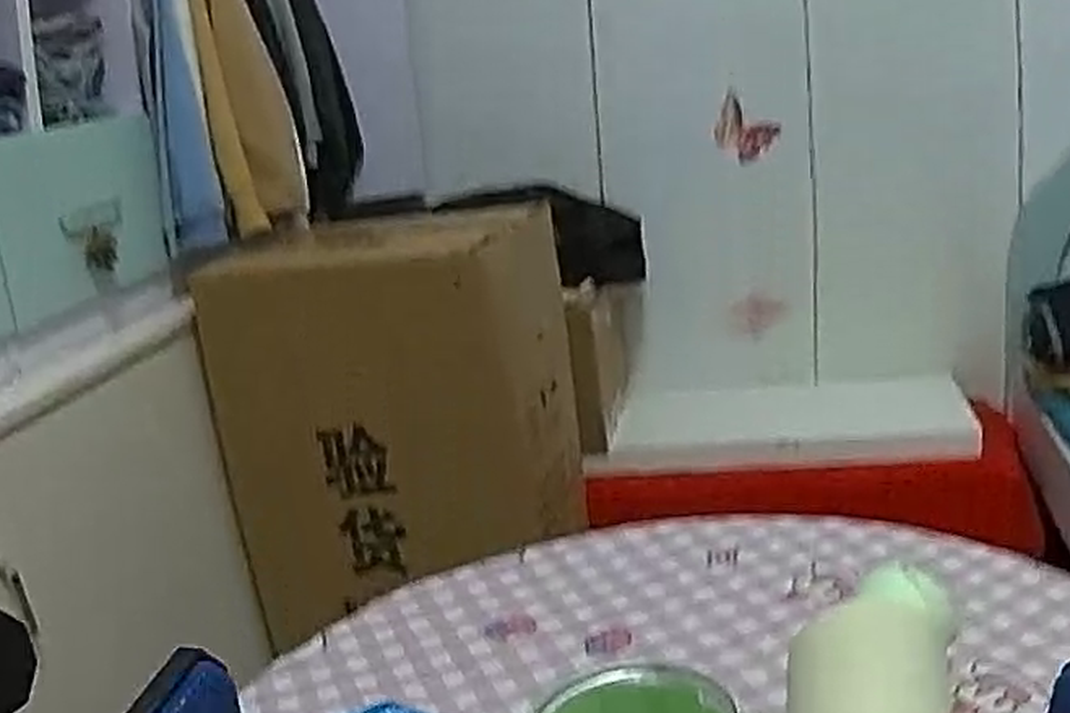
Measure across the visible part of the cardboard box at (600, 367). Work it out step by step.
Physical span ≈ 29.1 cm
Endpoints: (600, 286), (600, 453)
Apparent span = 453 - 286 = 167 px
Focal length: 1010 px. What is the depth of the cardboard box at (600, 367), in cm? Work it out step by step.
Depth = focal length * physical span / apparent span = 1010 * 29.1 / 167 = 176.0 cm
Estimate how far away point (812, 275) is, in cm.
188.4
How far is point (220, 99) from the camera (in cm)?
136.6
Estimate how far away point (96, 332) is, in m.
1.221
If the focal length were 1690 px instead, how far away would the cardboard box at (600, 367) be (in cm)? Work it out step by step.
Depth = focal length * physical span / apparent span = 1690 * 29.1 / 167 = 294.5 cm
